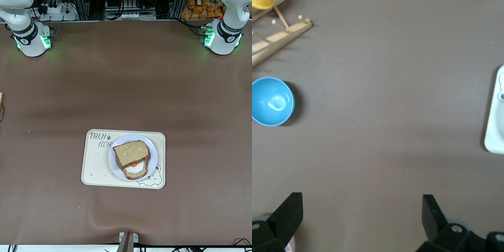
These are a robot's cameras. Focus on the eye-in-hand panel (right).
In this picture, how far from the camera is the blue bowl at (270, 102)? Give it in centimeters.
I'd say 59.3 centimeters.

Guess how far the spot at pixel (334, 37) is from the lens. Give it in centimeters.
About 59.2 centimeters from the camera.

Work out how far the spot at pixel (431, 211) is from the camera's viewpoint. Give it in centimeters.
Depth: 12.5 centimeters.

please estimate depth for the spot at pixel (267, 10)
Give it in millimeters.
It's 574 millimeters away.

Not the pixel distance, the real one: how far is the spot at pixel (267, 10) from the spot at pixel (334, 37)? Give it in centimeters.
Around 20.3 centimeters.

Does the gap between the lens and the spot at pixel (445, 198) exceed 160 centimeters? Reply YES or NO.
NO

